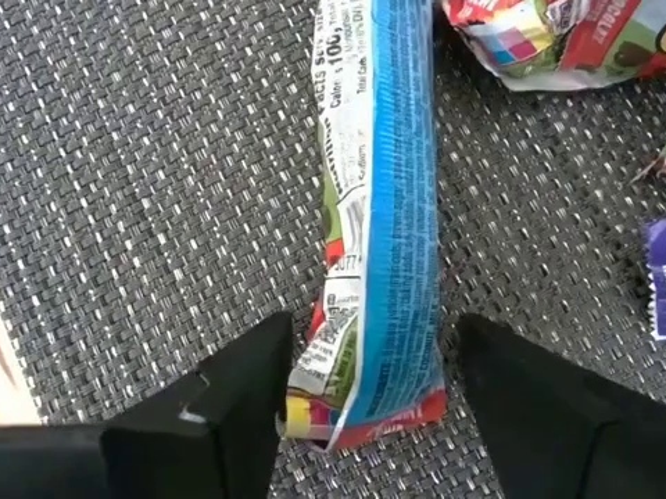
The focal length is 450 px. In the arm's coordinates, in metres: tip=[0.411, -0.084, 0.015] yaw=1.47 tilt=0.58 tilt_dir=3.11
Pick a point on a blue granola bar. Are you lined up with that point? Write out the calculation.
Blue granola bar: pixel (387, 208)
Spot straight below the gripper: (376, 332)
Error right in the picture ≈ 0.002 m
Error up in the picture ≈ 0.022 m
Picture right, in the arm's axes = (cos(yaw), sin(yaw)) = (cos(1.47), sin(1.47)) = (0.101, 0.995)
Picture up, in the arm's axes = (-sin(yaw), cos(yaw)) = (-0.995, 0.101)
Move = error right × picture right + error up × picture up = 0.002 × (0.101, 0.995) + 0.022 × (-0.995, 0.101) = (-0.022, 0.004) m
Target = tip + move = (0.411, -0.084) + (-0.022, 0.004) = (0.389, -0.080) m
Distance to move = √((-0.022)² + 0.004²) = 0.022 m
Lined up (within 0.02 m)? 0.022 ≥ 0.02, so no
